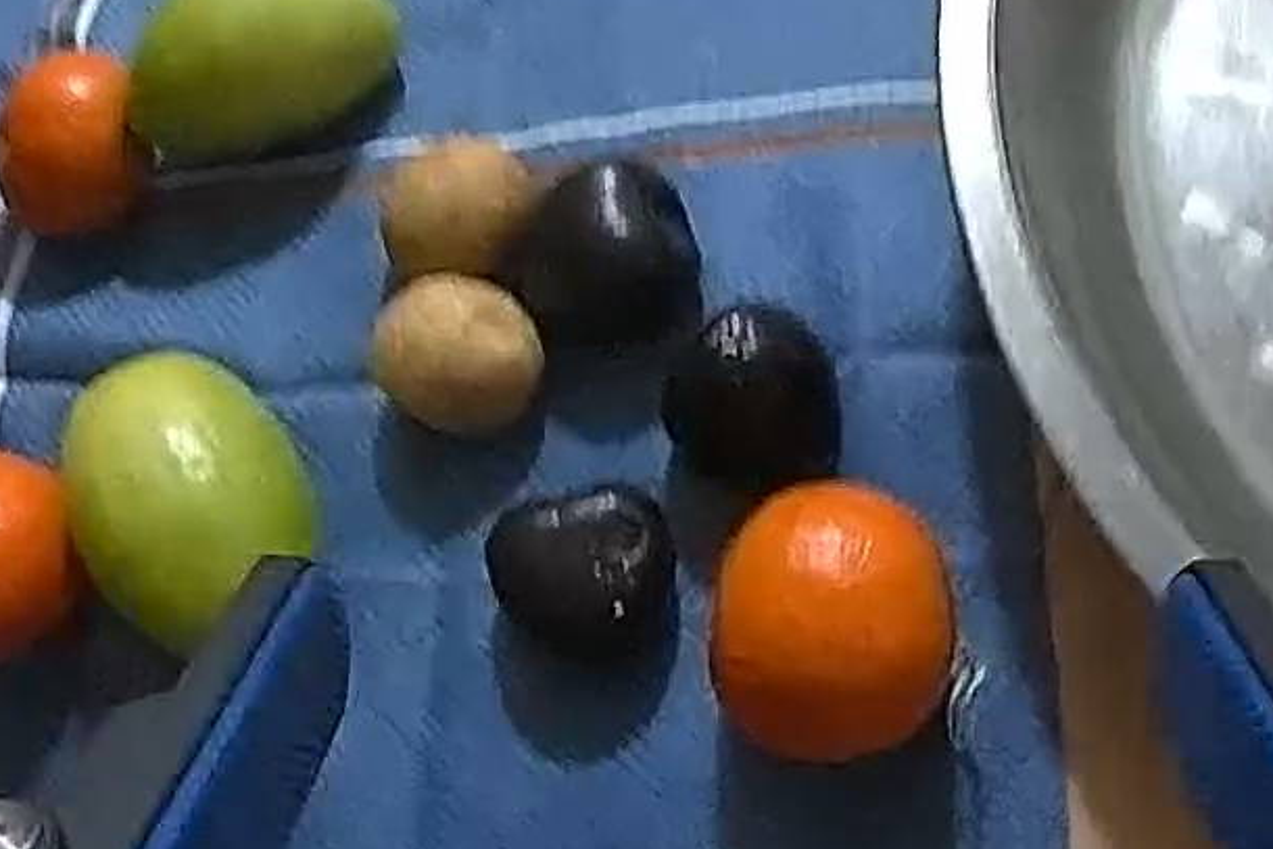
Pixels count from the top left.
Can the hand, opened 7 cm, get around the orange at 831,616?
A: No B: Yes
Answer: B
How far is the green fruit at 182,476 from where the picture was taken?
A: 33.2 cm B: 8.9 cm C: 17.2 cm D: 64.3 cm
Answer: C
Give the 3D distance separating the green fruit at 182,476 and the orange at 831,616.
A: 3.8 cm B: 2.4 cm C: 6.1 cm D: 9.5 cm
Answer: D
